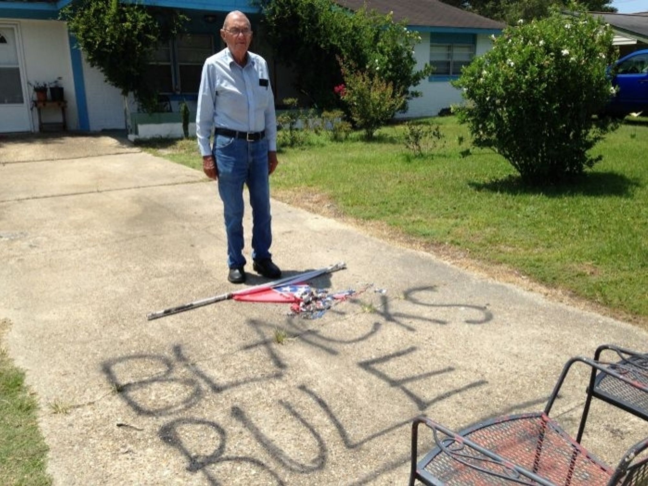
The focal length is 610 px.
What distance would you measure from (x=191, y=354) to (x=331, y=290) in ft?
4.46

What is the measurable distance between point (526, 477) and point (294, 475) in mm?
1225

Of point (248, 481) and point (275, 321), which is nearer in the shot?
point (248, 481)

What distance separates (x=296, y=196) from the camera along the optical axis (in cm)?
771

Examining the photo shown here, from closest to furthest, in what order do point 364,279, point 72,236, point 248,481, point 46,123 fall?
point 248,481 < point 364,279 < point 72,236 < point 46,123

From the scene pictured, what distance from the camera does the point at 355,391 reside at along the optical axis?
3234 mm

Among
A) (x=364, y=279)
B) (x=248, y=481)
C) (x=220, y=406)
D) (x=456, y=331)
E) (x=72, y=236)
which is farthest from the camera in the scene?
(x=72, y=236)

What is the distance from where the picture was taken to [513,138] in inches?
287

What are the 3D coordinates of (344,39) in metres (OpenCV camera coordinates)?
(0.51, -4.98, 14.83)

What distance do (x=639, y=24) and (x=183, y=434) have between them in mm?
25013

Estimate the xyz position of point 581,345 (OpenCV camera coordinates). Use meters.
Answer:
(1.58, 0.63, 3.73)

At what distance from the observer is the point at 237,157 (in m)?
4.46

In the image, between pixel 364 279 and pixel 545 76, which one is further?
pixel 545 76

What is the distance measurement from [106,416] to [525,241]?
405 cm

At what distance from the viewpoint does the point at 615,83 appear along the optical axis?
14594 millimetres

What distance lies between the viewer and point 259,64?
4.48 meters

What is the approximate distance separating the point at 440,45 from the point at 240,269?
1694 cm

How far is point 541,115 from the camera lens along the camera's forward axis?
23.2ft

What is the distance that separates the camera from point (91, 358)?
139 inches

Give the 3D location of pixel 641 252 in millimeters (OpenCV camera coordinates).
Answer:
(2722, 78, 5207)

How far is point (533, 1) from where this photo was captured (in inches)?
1546

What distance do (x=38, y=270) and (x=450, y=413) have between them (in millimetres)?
3675

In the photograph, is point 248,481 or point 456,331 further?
point 456,331
